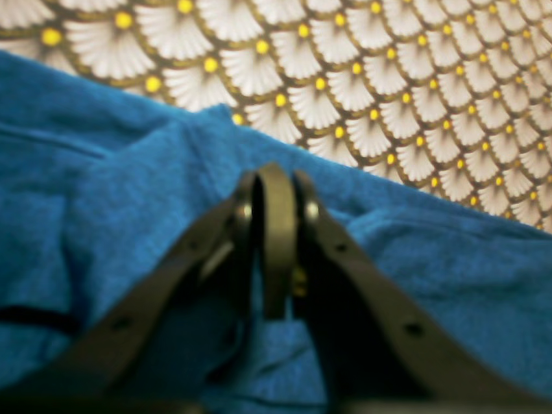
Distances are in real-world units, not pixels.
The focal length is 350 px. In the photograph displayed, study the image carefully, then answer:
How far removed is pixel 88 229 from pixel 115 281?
0.80 inches

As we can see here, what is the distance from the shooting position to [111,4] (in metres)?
0.142

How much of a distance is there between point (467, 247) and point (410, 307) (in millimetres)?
169

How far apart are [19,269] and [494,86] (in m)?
0.301

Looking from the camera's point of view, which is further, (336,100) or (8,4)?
(336,100)

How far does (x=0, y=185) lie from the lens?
0.113 m

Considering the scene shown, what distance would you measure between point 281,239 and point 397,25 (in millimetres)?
184

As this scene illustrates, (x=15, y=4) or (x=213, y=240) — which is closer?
(x=213, y=240)

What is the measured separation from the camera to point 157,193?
13.4 centimetres

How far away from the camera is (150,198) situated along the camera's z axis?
0.434 feet

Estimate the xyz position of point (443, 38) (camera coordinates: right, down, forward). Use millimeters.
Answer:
(109, -110, 236)

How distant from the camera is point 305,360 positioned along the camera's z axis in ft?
0.515

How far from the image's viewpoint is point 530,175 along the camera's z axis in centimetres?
27.0

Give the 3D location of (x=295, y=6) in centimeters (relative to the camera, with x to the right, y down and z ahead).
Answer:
(1.0, -10.3, 18.3)

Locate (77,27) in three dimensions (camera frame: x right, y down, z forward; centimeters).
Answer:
(-7.8, -7.0, 13.6)

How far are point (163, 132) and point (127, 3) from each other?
0.191ft

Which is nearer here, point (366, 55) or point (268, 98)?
point (268, 98)

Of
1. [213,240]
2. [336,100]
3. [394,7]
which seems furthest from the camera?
[394,7]

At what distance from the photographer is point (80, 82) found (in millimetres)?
128

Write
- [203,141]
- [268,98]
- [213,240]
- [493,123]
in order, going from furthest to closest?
[493,123]
[268,98]
[203,141]
[213,240]

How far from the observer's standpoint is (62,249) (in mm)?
116

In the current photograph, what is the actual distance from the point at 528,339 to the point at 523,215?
8.7 centimetres

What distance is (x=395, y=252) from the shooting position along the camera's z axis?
188 millimetres
